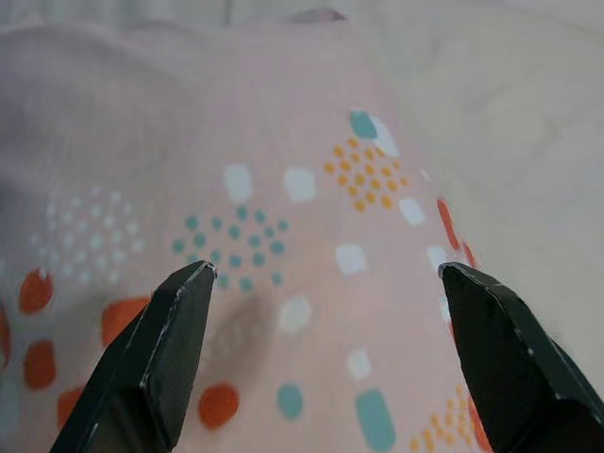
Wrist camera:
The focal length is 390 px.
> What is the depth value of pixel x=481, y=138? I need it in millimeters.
around 526 millimeters
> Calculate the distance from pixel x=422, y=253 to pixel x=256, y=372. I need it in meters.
around 0.106 meters
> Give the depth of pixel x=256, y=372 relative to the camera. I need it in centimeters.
around 15.9 centimeters
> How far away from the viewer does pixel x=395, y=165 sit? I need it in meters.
around 0.222 meters
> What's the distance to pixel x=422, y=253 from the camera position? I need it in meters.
around 0.204 meters
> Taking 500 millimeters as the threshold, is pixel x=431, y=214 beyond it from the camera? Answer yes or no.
no
